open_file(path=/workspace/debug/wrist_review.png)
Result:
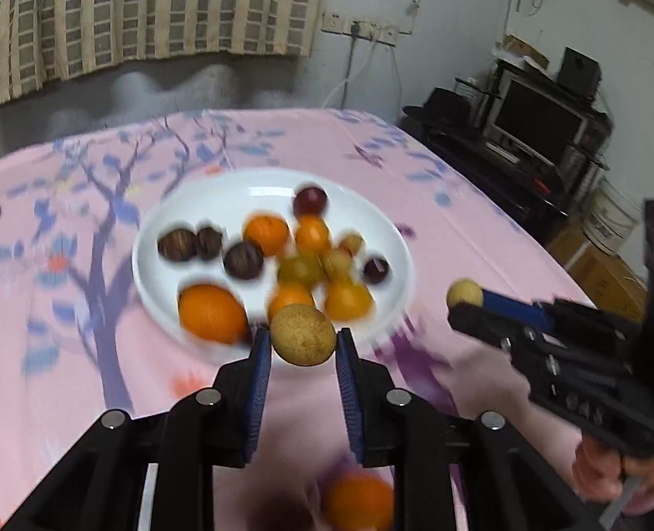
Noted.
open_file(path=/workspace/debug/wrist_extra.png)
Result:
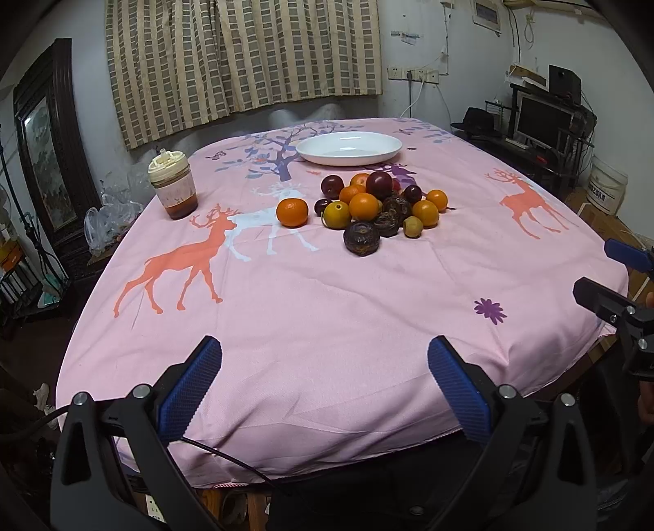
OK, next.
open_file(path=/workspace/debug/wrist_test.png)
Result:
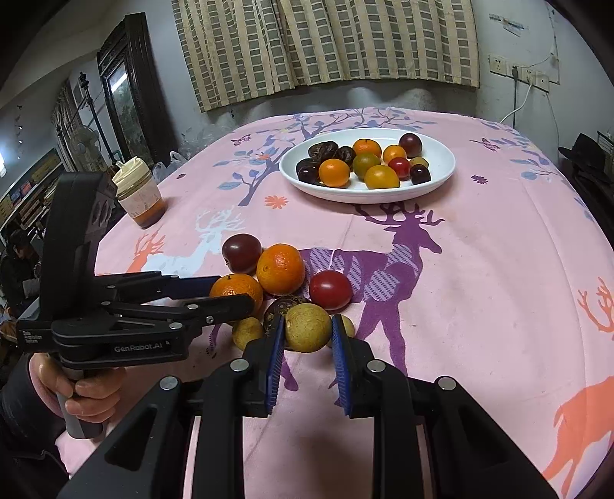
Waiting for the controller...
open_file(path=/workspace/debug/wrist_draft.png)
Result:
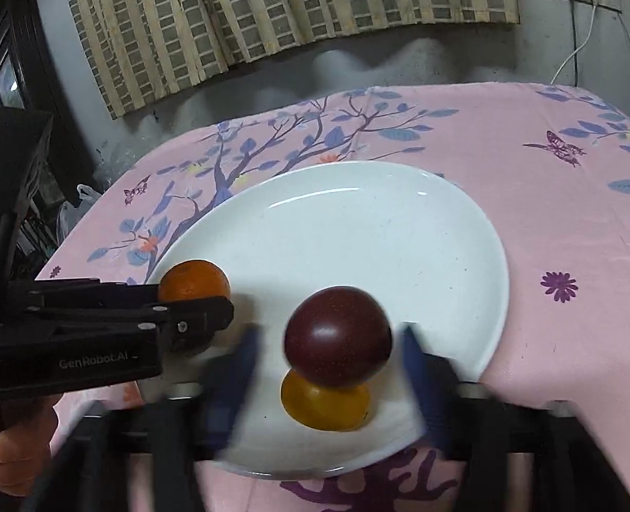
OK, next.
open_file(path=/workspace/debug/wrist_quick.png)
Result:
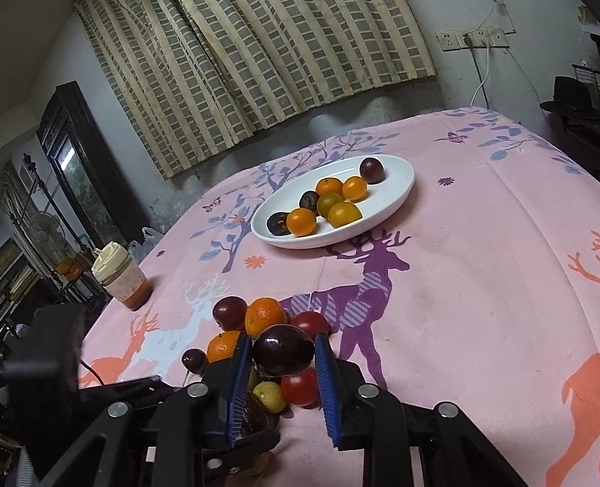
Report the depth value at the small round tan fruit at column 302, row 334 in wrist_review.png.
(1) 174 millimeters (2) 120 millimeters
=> 2
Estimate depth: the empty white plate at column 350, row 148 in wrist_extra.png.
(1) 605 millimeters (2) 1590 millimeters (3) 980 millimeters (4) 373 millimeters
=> 1
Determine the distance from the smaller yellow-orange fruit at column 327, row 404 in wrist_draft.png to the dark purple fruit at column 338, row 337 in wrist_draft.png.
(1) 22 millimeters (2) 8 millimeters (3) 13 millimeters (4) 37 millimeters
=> 4
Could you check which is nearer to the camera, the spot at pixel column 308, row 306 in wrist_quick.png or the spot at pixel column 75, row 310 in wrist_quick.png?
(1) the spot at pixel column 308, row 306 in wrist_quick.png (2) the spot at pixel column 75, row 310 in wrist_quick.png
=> 2
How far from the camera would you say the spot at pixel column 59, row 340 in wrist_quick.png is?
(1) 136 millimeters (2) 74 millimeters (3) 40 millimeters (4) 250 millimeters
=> 2
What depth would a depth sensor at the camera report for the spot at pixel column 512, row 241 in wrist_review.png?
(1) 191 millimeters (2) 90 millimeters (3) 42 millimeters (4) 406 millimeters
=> 4
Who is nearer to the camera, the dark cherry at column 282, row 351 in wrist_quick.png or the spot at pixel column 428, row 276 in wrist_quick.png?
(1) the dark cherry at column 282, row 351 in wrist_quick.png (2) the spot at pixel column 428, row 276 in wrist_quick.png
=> 1
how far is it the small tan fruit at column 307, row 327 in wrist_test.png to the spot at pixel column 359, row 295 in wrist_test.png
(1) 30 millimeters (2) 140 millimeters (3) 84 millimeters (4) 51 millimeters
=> 3
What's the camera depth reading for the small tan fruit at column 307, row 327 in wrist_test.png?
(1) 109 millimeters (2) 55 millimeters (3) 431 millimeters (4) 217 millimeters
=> 1
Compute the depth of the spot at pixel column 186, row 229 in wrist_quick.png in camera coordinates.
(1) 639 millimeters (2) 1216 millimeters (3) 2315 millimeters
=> 1
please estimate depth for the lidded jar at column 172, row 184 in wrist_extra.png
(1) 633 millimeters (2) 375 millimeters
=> 2
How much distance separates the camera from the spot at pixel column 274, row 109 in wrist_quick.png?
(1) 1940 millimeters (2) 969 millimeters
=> 2
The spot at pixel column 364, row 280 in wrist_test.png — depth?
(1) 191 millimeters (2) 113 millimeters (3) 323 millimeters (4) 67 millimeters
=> 1
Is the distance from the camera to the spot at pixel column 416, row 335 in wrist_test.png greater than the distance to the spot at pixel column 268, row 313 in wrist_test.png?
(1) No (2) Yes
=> 1
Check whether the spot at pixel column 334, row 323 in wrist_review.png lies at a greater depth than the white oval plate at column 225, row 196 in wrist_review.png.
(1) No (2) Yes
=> 1
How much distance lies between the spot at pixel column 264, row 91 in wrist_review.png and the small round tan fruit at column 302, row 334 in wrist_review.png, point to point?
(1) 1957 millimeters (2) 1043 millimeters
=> 2
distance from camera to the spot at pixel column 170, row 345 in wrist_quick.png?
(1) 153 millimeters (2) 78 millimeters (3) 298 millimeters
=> 3
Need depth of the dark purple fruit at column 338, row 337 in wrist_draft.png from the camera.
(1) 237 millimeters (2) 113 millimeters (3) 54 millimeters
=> 2
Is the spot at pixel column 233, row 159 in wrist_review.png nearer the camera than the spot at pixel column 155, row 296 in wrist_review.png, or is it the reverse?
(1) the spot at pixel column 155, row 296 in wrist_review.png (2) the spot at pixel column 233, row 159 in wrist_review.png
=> 1
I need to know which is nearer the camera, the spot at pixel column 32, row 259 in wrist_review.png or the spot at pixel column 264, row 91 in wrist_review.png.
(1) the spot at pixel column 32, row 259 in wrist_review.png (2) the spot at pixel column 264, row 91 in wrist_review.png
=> 1
